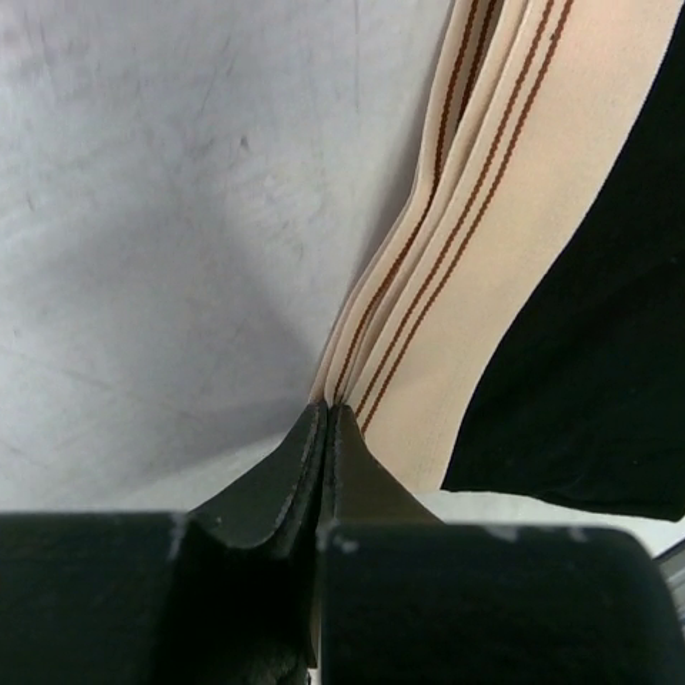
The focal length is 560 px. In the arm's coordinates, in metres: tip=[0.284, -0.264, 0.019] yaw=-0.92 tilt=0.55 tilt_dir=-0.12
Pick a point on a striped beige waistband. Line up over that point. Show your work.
Striped beige waistband: at (498, 243)
Spot straight below the gripper: (329, 407)
Error right in the image: about 0.044 m
Error up in the image: about 0.043 m
Image right, in the arm's axes = (cos(yaw), sin(yaw)) = (cos(-0.92), sin(-0.92)) = (0.606, -0.796)
Image up, in the arm's axes = (-sin(yaw), cos(yaw)) = (0.796, 0.606)
Move = error right * image right + error up * image up = 0.044 * (0.606, -0.796) + 0.043 * (0.796, 0.606) = (0.061, -0.009) m
Goal = tip + move = (0.284, -0.264) + (0.061, -0.009) = (0.345, -0.273) m
Distance to move = sqrt(0.061^2 + (-0.009)^2) = 0.062 m
Already lined up (within 0.02 m)? 0.062 >= 0.02, so no
